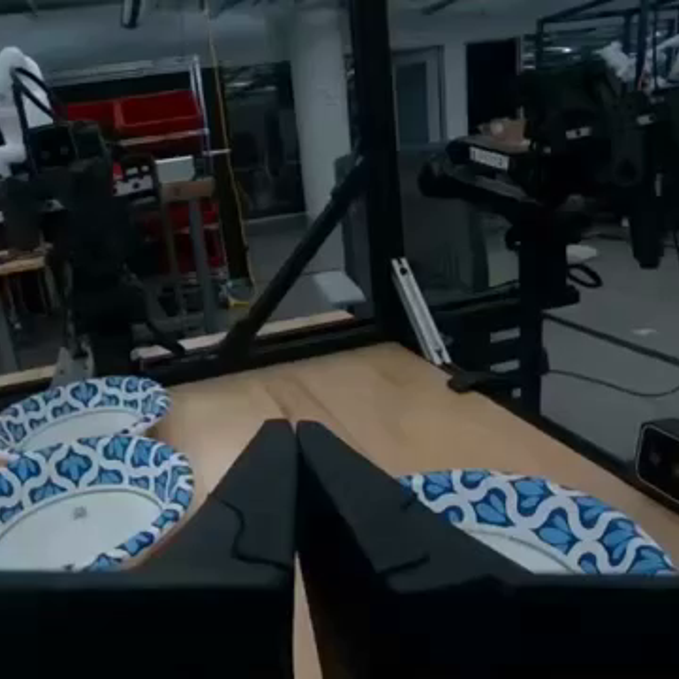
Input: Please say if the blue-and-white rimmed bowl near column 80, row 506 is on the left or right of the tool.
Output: left
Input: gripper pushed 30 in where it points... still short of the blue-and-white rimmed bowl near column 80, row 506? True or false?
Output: False.
